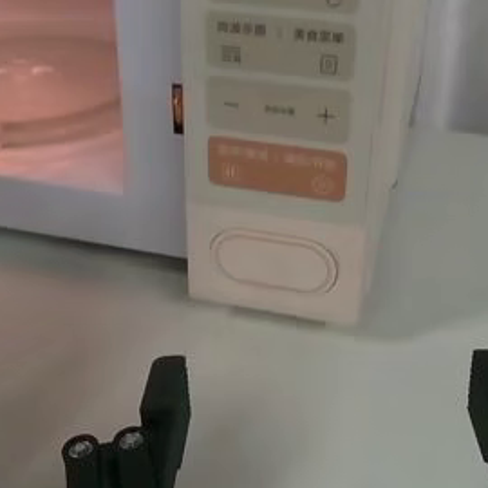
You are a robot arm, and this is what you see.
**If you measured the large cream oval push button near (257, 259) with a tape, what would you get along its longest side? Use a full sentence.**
At its longest, the large cream oval push button near (257, 259) measures roughly 5.5 cm.

